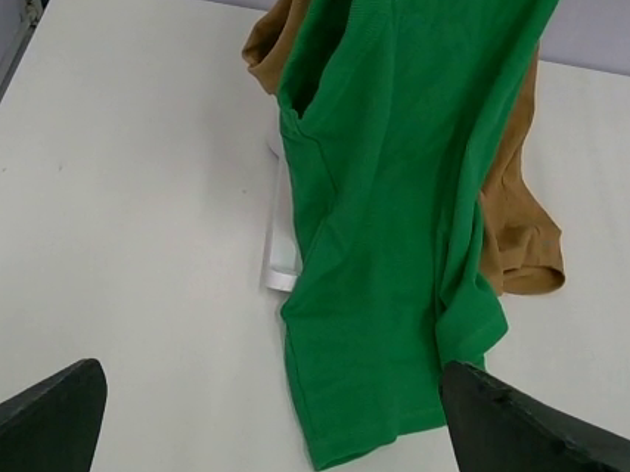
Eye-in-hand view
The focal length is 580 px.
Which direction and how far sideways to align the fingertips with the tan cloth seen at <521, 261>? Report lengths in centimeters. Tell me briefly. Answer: Approximately 20.9cm right.
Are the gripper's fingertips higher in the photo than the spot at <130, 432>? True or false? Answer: True.
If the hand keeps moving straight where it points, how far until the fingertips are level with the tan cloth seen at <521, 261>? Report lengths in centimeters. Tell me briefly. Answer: Around 27.8cm forward.
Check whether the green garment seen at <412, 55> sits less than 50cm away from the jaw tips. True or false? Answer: True.
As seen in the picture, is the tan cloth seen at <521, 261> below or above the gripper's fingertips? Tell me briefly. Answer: In the picture, the tan cloth seen at <521, 261> is above the gripper's fingertips.
